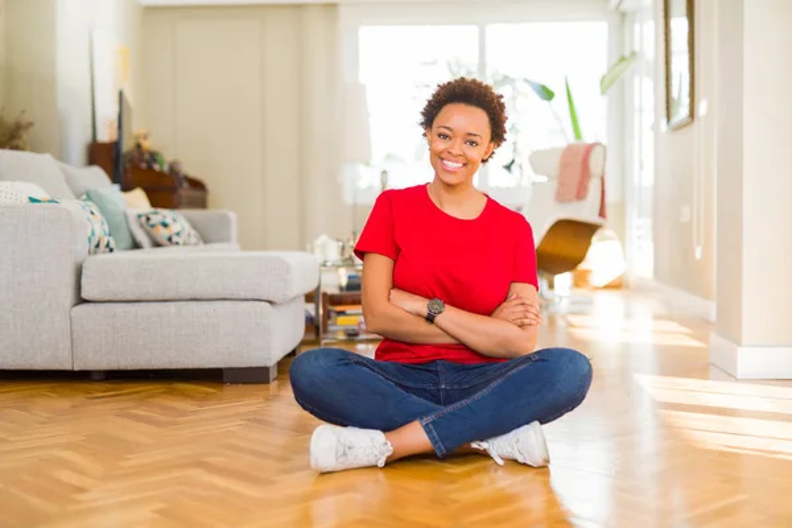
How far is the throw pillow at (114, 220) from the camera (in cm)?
484.4
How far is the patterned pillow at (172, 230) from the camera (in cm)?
511.7
